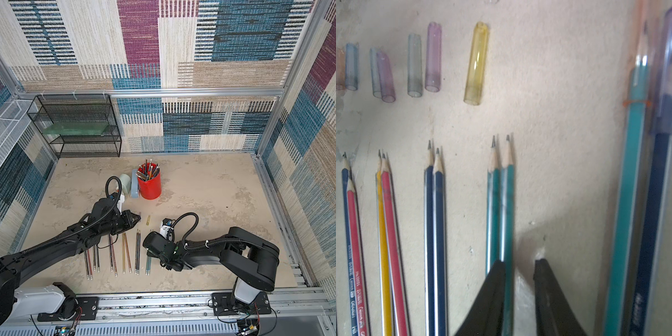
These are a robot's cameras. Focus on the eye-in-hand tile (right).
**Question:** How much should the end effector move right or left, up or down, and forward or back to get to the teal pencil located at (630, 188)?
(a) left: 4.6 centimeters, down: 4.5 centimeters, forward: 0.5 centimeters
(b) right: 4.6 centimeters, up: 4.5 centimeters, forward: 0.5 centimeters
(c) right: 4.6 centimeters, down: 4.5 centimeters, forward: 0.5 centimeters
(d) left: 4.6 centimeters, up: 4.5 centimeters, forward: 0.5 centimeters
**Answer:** b

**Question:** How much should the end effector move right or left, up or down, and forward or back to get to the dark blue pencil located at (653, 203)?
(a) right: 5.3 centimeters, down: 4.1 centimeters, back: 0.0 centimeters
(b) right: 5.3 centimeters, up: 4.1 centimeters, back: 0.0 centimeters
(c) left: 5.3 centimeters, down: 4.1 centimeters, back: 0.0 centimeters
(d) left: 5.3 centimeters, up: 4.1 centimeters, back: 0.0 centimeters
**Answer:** b

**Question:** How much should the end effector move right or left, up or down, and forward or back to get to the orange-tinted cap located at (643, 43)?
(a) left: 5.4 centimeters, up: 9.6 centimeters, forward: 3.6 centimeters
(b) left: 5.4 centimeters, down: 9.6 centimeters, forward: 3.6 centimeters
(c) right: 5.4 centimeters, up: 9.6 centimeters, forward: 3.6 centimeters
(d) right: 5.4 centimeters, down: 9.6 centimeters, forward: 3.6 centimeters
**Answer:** c

